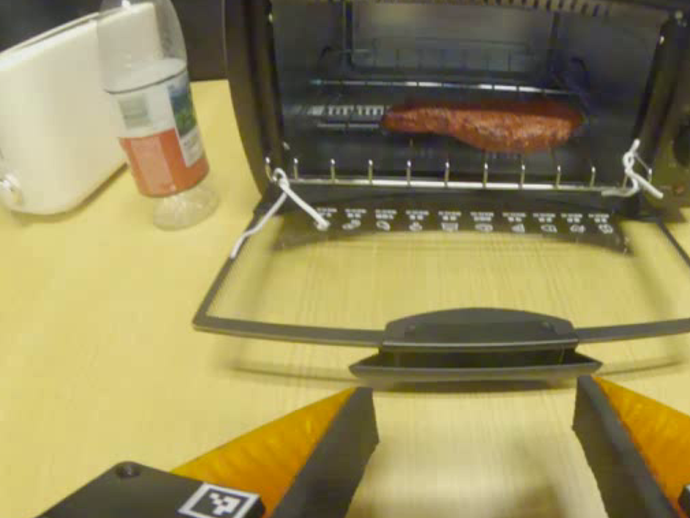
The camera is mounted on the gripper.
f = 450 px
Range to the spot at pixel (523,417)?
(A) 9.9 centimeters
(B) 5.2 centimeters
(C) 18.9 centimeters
(C) 18.9 centimeters
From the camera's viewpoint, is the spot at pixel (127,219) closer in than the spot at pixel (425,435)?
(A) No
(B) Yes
(A) No
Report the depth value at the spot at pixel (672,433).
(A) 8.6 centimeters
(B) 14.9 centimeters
(A) 8.6 centimeters
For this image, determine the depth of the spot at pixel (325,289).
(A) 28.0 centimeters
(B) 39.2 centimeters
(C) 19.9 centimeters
(A) 28.0 centimeters
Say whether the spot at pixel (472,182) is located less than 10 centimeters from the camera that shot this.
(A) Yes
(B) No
(B) No
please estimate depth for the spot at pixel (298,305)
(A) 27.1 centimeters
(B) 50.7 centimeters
(A) 27.1 centimeters
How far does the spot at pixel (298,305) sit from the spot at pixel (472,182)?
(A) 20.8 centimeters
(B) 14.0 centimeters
(B) 14.0 centimeters
